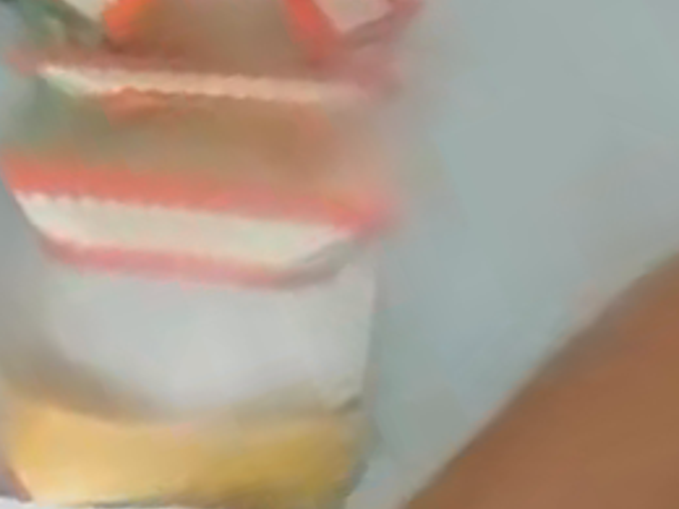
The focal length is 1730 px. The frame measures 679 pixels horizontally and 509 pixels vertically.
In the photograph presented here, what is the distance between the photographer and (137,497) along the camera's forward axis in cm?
55.4

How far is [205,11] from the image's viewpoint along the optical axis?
0.431m

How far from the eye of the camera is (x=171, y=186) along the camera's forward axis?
0.432m

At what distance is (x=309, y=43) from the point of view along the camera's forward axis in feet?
1.449

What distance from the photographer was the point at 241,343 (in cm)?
51.7

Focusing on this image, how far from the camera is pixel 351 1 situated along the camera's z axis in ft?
1.434
